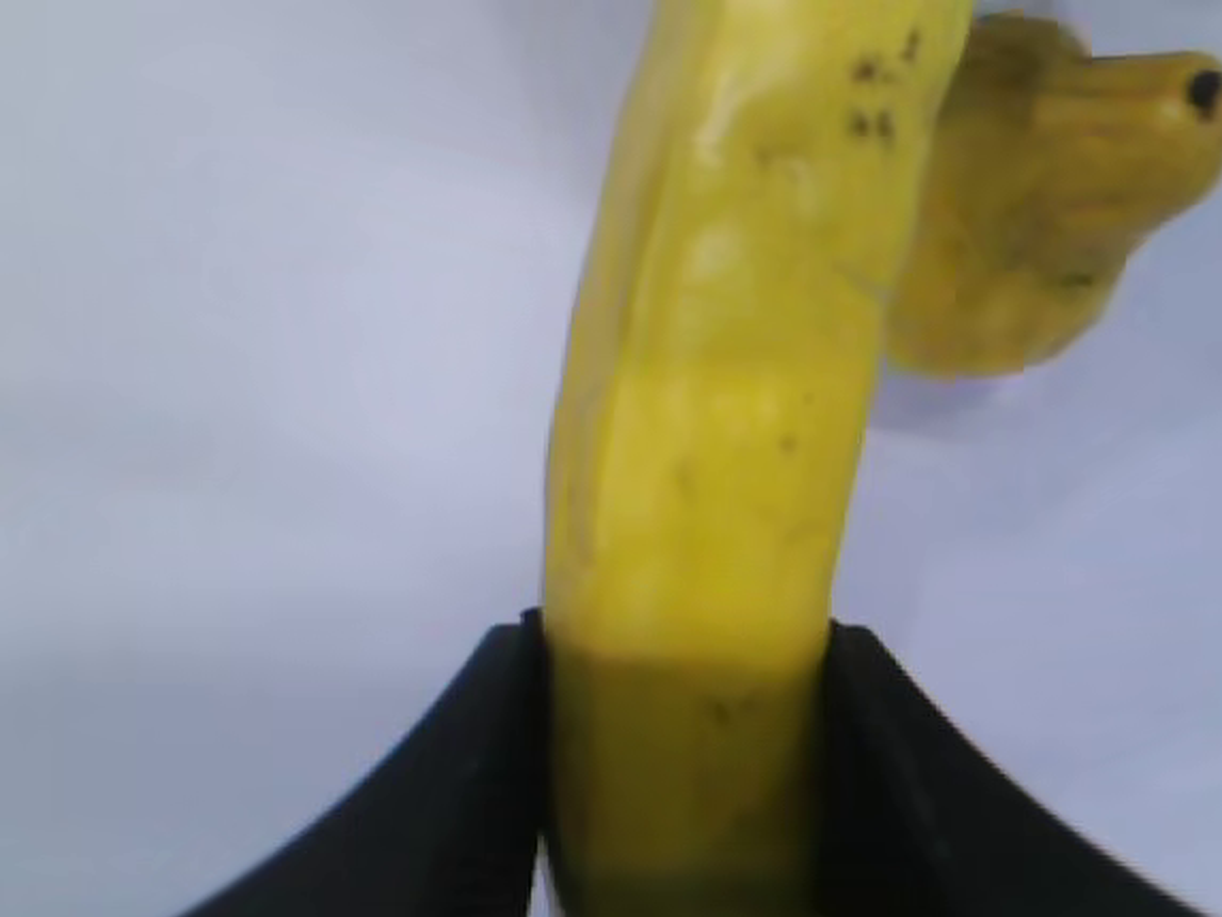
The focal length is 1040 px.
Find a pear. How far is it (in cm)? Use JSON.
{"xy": [1046, 192], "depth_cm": 18.4}
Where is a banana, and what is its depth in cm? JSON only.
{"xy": [715, 427], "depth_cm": 9.4}
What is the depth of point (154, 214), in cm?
21.2
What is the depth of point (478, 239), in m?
0.234
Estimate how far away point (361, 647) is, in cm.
25.0
